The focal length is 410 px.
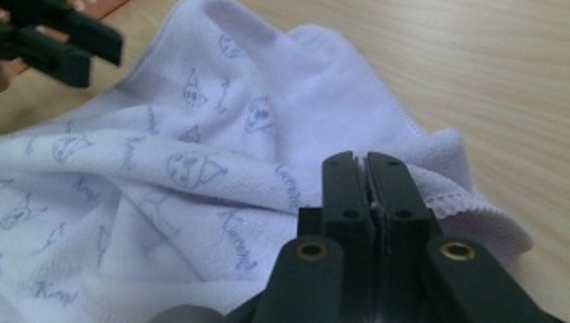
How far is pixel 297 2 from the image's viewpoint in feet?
1.091

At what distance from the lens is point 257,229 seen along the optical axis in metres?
0.174

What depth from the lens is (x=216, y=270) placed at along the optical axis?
0.176 meters

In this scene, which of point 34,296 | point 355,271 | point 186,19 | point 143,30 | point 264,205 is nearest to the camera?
point 355,271

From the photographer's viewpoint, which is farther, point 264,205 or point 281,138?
point 281,138

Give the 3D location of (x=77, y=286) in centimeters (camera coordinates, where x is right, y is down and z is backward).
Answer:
(-9.9, 6.0, -20.3)

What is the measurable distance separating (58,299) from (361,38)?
231mm

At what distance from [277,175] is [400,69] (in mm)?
119

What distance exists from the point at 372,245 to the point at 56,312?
17.6 centimetres

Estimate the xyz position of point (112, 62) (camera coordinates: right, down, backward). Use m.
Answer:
(-0.115, -0.067, -0.283)

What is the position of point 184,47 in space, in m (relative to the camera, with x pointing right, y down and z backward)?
(-0.063, -0.073, -0.263)

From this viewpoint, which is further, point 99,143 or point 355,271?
point 99,143

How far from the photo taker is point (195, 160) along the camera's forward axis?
0.608ft

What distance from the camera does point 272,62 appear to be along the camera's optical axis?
25.7cm

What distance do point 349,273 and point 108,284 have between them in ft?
0.467

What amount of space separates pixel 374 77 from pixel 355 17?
0.085 metres

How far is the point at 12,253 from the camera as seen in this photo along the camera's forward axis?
228 millimetres

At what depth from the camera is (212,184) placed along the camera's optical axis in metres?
0.179

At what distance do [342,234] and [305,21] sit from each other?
0.262 metres

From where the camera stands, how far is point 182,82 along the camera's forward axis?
0.882ft

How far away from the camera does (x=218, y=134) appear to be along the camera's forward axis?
0.243 m

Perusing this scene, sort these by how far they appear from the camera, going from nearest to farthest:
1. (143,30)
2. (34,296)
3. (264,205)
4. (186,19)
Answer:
(264,205)
(34,296)
(186,19)
(143,30)
